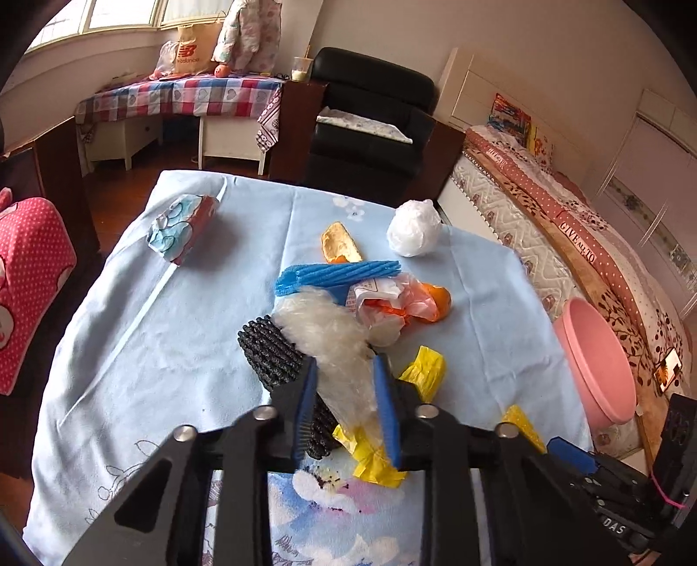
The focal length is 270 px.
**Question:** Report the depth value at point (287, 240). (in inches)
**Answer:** 10.3 in

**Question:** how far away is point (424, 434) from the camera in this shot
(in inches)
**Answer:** 2.8 in

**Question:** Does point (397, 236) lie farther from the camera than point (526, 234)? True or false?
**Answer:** false

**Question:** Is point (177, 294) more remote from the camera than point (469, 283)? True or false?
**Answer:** false

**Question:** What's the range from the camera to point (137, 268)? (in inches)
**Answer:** 7.1 in

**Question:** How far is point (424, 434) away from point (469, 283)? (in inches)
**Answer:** 10.6 in

